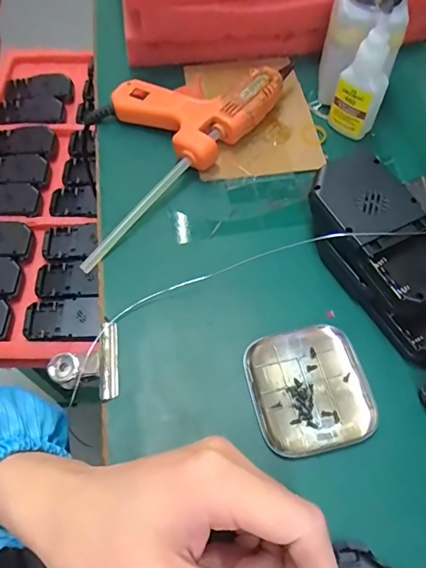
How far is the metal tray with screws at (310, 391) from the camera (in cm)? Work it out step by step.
Edge pixels: (293, 331), (328, 451)
Real size ≈ 7.6 cm
Size in pixels = √((328 - 293)² + (451 - 331)²) = 125 px
Focal length ≈ 450 px
Distance from the camera = focal length × real size / size in pixels = 450 × 7.6 / 125 = 27.4 cm
